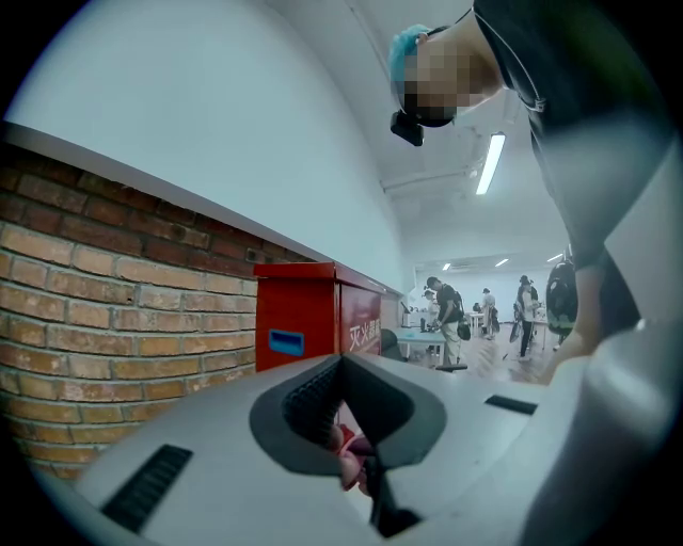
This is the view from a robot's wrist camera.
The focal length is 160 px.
Operator: Along the viewing direction, how far away is the box located at (304, 326)?
Robot: 9.5 inches
Operator: Find the distance between point (392, 194) and the camera.
Robot: 91.3 inches
Operator: Find the real distance, not the image one, between the box located at (304, 326) and point (208, 343).
Robot: 14.0 inches
Operator: Say how far point (222, 260) is from point (232, 258).
Robot: 1.3 inches
